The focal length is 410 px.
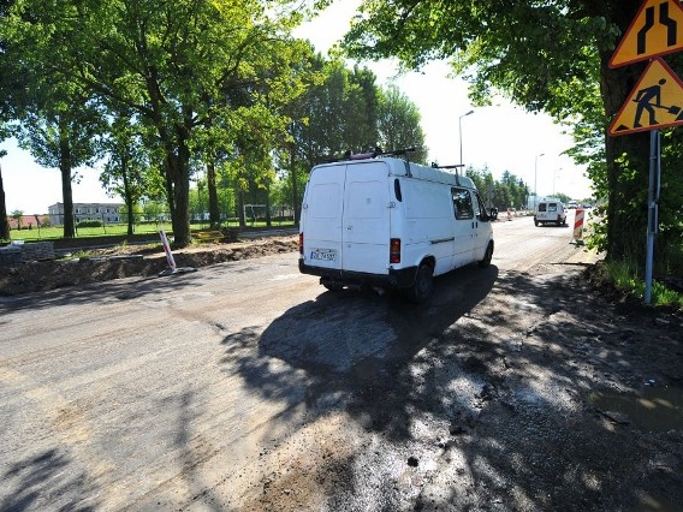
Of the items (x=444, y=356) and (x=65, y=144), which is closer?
(x=444, y=356)

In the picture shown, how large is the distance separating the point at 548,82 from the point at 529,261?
5453mm

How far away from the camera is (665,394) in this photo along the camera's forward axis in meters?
3.44

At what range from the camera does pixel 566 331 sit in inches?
203

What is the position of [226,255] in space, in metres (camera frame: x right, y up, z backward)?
(-3.77, 0.02, -13.51)

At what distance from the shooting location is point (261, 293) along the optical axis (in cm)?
783

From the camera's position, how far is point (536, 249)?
14688 mm

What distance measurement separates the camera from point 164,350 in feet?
16.0

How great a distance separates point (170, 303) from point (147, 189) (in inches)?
879

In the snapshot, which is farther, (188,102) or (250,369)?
(188,102)

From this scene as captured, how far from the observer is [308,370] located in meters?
4.19

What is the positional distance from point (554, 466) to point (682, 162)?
6.69 meters

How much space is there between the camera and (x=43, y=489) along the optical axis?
8.33 feet

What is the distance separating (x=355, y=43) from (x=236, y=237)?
10411 millimetres

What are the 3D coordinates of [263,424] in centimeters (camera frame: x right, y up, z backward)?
(-61, -132, -321)

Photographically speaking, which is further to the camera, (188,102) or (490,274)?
(188,102)

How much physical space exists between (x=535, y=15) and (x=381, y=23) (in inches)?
222

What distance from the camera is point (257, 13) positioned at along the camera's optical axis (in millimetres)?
15088

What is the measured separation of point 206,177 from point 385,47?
1765 cm

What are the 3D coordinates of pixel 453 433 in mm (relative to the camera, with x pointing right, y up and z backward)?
(833, -1313, -2998)

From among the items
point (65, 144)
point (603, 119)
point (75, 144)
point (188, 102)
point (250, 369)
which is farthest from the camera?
point (65, 144)

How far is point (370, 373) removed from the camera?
4083 millimetres

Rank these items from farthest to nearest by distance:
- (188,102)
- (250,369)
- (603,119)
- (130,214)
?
(130,214)
(188,102)
(603,119)
(250,369)
